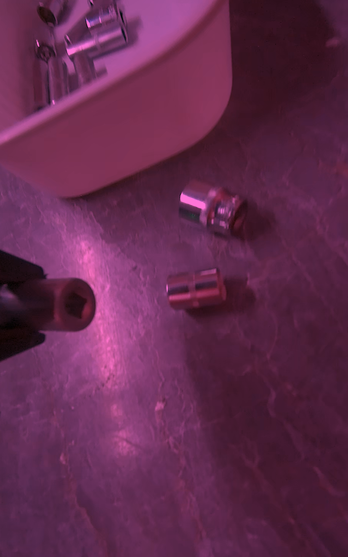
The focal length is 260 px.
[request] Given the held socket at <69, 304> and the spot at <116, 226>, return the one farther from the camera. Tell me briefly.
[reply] The more distant is the spot at <116, 226>.
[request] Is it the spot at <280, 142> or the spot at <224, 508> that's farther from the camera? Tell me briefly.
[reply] I'd go with the spot at <280, 142>.
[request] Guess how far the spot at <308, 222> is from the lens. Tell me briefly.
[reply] Roughly 14.0 cm.
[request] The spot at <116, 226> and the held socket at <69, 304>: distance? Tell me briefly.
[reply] ~11.0 cm
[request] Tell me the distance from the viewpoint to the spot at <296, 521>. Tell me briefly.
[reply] 10.2 cm from the camera.
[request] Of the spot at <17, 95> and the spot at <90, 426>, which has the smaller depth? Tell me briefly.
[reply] It's the spot at <90, 426>.
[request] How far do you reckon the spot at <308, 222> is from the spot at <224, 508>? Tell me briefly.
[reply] They're about 14.7 cm apart.
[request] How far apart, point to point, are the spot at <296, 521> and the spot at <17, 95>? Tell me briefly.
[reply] Just about 33.2 cm.
